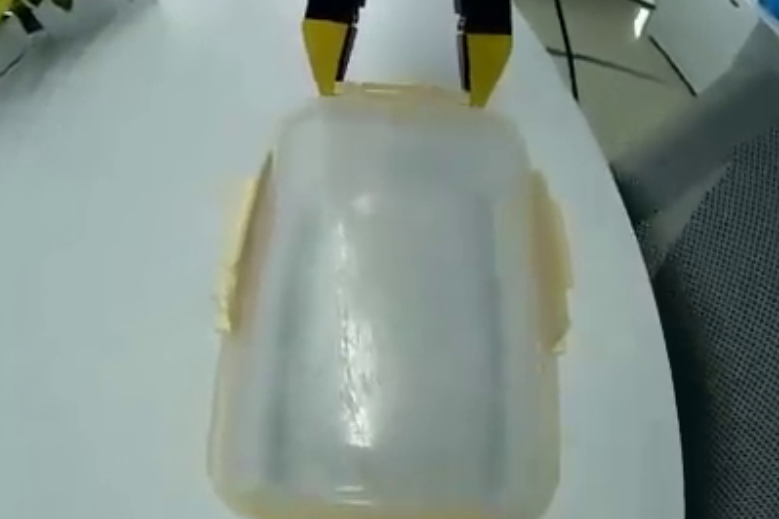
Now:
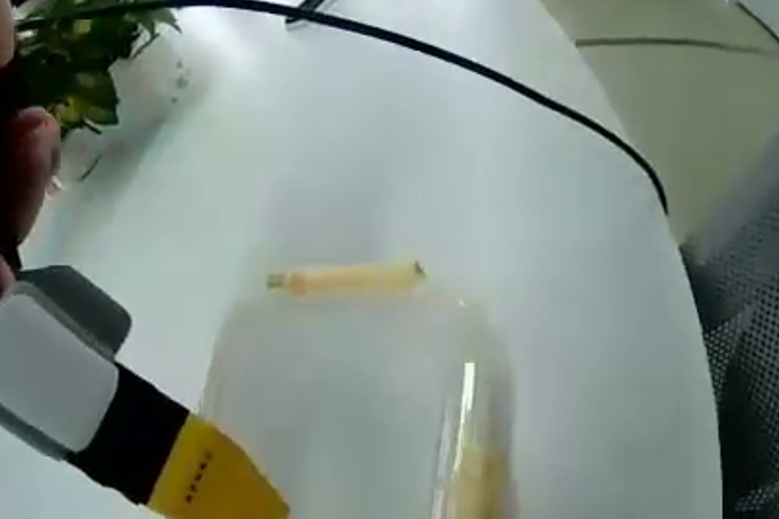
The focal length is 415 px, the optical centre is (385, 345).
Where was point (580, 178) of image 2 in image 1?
[539, 110]
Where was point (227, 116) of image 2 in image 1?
[191, 18]
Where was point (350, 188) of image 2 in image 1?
hidden
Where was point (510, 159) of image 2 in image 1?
hidden
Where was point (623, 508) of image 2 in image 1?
[601, 330]
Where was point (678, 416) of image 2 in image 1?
[626, 271]
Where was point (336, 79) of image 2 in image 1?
hidden
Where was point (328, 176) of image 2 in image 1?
hidden
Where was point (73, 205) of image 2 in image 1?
out of view
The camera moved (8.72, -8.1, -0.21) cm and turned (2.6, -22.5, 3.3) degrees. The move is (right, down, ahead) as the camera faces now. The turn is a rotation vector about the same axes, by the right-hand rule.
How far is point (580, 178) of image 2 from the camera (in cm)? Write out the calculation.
Same point in image 1: (539, 110)
Lens distortion: too large to triangulate
Depth by eye ≈ 21.4 cm
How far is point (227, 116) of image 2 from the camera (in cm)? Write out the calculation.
Same point in image 1: (191, 18)
Lens distortion: too large to triangulate
Depth by eye ≈ 40.9 cm
